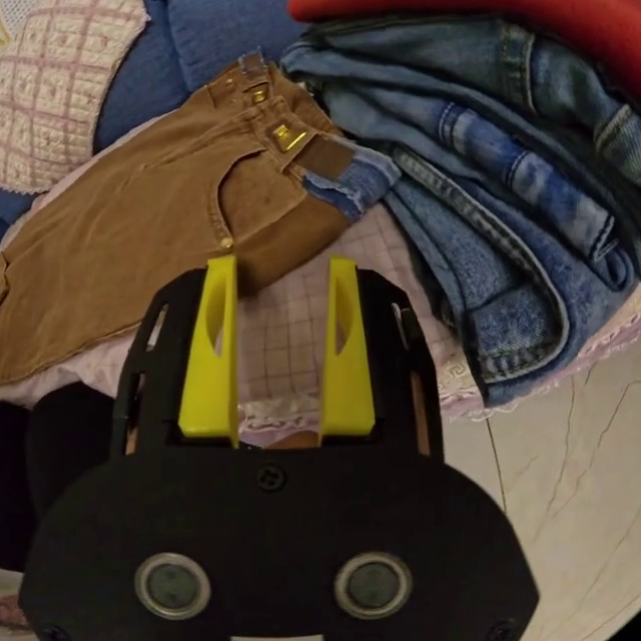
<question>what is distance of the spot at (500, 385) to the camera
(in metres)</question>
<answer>Maybe 0.248 m.</answer>
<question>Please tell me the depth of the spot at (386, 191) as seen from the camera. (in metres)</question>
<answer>Depth: 0.400 m.</answer>
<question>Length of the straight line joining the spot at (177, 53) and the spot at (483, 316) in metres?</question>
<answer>~1.559 m</answer>
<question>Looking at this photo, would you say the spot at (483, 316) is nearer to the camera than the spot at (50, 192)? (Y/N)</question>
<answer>Y</answer>
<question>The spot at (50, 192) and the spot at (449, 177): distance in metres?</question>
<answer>1.980 m or so.</answer>
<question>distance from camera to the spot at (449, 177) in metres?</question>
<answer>Estimated at 0.306 m.</answer>
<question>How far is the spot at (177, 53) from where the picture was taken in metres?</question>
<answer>It's 0.807 m away.</answer>
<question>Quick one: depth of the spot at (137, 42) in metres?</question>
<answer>Roughly 0.695 m from the viewpoint.</answer>
